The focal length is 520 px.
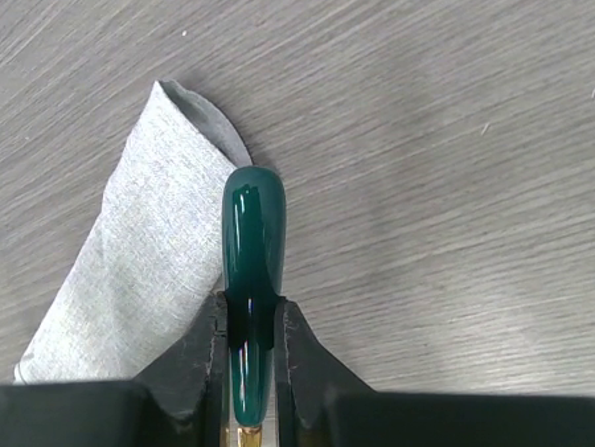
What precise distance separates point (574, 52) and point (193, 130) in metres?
0.160

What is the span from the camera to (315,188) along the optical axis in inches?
10.17

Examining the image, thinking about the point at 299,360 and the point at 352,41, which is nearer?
the point at 299,360

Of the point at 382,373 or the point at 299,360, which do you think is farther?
the point at 382,373

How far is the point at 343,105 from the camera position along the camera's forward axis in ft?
0.804

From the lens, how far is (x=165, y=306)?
0.939 ft

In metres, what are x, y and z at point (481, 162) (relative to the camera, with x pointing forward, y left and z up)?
(0.221, -0.076, 0.025)

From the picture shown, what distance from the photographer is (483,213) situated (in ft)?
0.735

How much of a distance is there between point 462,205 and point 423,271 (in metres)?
0.035

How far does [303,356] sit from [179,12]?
237mm

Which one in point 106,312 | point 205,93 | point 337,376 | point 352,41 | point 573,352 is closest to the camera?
point 337,376

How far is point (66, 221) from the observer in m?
0.349

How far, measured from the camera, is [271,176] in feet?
0.430

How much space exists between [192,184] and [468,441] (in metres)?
0.236

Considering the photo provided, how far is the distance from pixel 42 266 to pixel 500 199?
31.3cm

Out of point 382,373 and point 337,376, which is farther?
point 382,373

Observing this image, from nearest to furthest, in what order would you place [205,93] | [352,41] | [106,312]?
[352,41] → [205,93] → [106,312]

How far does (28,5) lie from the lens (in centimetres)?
33.3

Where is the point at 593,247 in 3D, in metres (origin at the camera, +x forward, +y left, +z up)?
(0.207, -0.115, -0.010)

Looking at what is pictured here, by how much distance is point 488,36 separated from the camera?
213 millimetres

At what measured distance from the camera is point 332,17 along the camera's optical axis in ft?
0.791

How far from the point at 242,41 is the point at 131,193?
9.9 centimetres

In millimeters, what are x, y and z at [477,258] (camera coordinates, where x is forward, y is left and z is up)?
(228, -78, -15)
